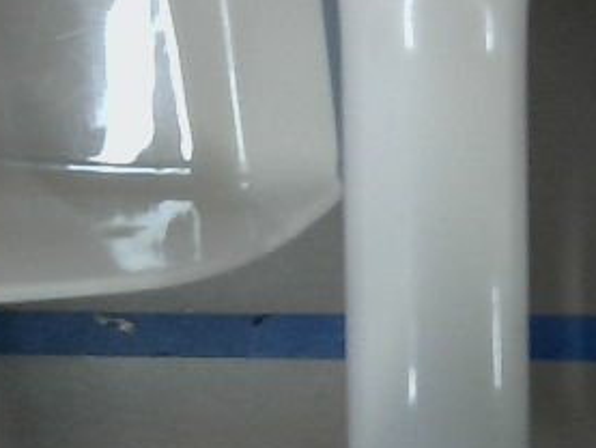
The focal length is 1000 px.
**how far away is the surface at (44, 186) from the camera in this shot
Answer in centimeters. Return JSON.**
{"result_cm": 19.3}

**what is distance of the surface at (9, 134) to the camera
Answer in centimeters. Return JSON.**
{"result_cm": 19.0}

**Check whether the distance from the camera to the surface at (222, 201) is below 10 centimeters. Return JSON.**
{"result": false}

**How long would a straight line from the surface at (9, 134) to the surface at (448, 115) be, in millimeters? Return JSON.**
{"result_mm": 99}

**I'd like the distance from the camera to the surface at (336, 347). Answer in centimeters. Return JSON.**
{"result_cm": 20.1}

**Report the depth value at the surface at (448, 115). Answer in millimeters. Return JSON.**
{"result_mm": 122}

